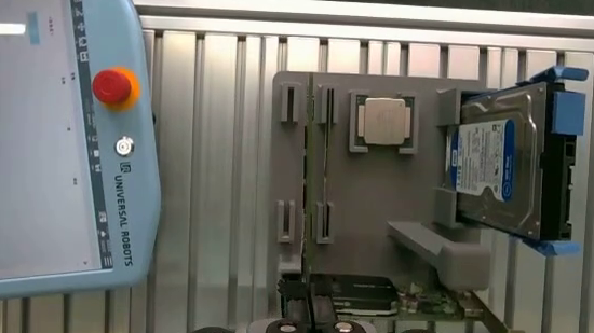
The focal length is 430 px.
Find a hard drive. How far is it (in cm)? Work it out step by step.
Location: (511, 147)
Edge pixels: (504, 230), (519, 87)
Size in the image = √((519 - 504)² + (230 - 87)²) = 144 px
Actual size ≈ 10.2 cm
Distance from the camera = focal length · actual size / size in the image = 430 · 10.2 / 144 = 30.5 cm
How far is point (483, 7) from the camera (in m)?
1.275
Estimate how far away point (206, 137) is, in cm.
41.0
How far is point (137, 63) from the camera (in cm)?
36.3
